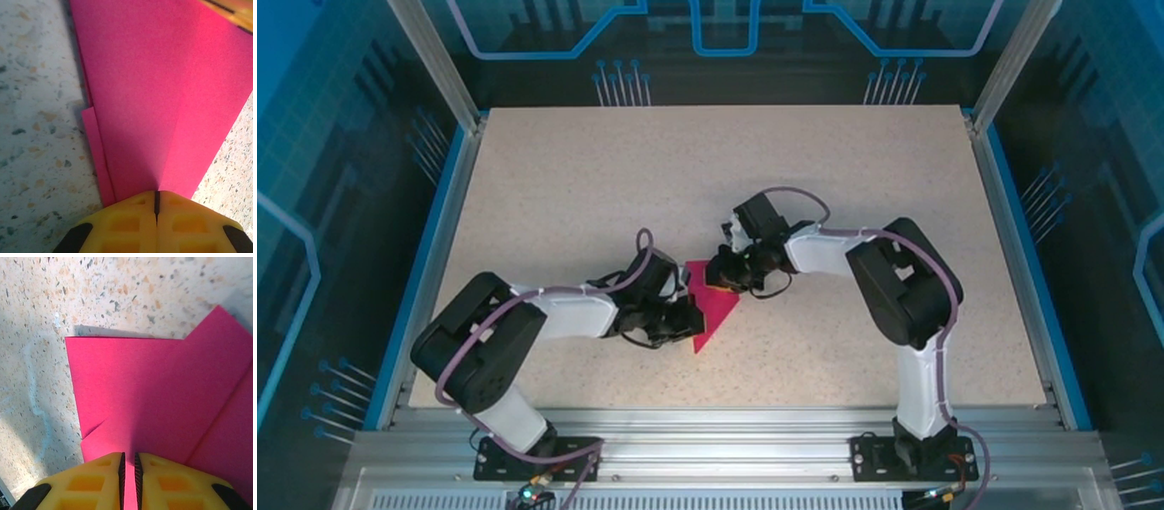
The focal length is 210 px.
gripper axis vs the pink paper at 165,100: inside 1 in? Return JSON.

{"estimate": false}

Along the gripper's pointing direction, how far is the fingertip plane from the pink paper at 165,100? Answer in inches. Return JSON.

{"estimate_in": 0.4}

